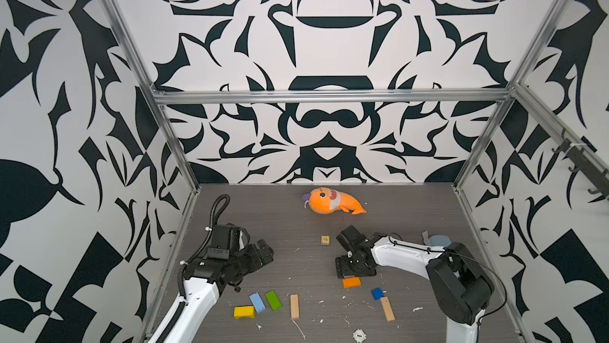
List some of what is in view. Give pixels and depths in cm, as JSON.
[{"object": "natural wood long block", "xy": [387, 307], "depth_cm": 87.7}, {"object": "orange plush fish toy", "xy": [320, 200], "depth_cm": 106.8}, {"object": "white gear shaped piece", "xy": [359, 335], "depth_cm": 83.3}]
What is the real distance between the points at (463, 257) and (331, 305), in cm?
47.6
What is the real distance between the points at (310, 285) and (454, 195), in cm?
76.8
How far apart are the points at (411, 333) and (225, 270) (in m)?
0.586
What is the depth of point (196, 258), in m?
0.577
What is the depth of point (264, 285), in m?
0.953
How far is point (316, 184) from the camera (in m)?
1.277
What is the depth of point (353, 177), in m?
1.255
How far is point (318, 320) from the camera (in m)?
0.869
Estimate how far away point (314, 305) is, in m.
0.897
